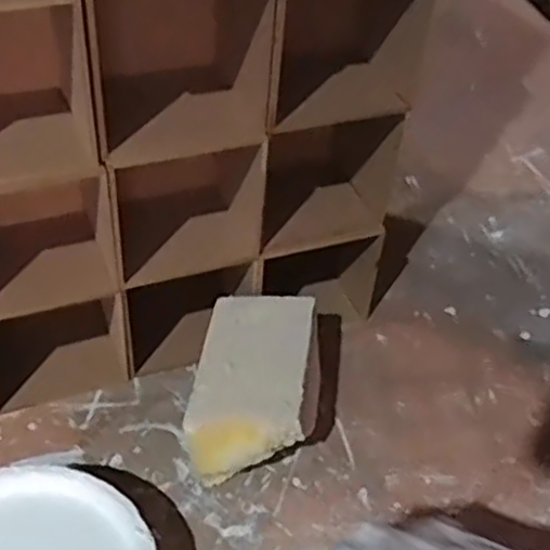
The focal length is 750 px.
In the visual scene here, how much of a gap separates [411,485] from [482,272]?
0.256 meters

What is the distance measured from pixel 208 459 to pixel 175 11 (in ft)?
1.019

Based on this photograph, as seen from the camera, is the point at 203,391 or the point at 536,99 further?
the point at 536,99

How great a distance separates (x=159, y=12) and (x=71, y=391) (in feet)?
1.003

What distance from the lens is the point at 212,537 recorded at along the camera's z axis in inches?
20.81

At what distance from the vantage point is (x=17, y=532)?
0.479 m

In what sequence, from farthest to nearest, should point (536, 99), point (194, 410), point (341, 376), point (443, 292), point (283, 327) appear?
point (536, 99) → point (443, 292) → point (341, 376) → point (283, 327) → point (194, 410)

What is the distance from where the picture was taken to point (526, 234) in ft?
2.556

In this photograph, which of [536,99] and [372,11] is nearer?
[372,11]

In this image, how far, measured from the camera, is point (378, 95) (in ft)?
1.799

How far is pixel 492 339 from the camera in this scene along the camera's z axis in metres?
0.679

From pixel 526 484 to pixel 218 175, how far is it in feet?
1.102

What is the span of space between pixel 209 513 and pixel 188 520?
0.016m

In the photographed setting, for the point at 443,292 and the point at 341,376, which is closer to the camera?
the point at 341,376

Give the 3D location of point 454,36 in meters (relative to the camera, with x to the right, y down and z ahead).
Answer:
(0.239, -0.318, 1.027)

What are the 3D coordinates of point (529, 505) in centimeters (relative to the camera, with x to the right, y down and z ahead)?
(18.8, 17.0, 55.6)

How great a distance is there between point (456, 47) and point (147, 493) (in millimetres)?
734

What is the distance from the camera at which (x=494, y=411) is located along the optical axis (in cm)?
62.2

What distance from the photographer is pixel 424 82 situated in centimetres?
96.6

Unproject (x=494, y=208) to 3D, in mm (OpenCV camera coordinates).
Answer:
(233, -70, 812)

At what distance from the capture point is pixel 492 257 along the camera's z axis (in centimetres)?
75.3

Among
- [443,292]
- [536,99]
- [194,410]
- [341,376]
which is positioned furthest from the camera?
[536,99]

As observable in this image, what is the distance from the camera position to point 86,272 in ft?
1.839
